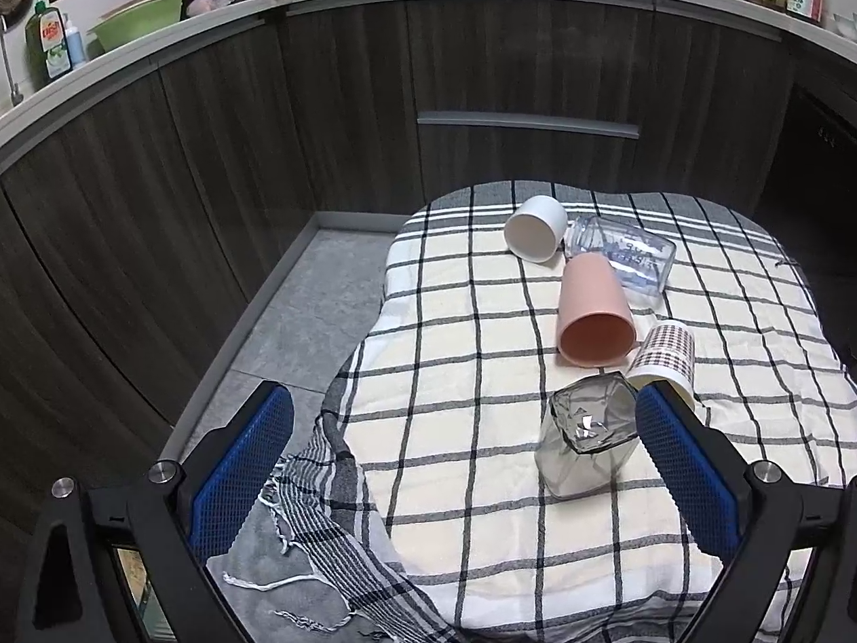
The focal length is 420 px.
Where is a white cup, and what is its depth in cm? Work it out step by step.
Position in the image: (535, 232)
Edge pixels: (521, 257), (551, 197)
Apparent span = sqrt((551 - 521)^2 + (257 - 197)^2) = 67 px
Actual span ≈ 8.5 cm
Distance from the camera = focal length * actual span / apparent span = 420 * 8.5 / 67 = 53.3 cm
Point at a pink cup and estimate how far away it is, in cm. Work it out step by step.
Position in the image: (602, 303)
Edge pixels: (558, 310), (630, 310)
Apparent span = 630 - 558 = 72 px
Actual span ≈ 6.7 cm
Distance from the camera = focal length * actual span / apparent span = 420 * 6.7 / 72 = 39.1 cm
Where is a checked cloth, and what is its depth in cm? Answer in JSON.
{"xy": [587, 588], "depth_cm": 23.2}
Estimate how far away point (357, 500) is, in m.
0.28
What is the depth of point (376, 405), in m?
0.37
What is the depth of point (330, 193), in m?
1.32
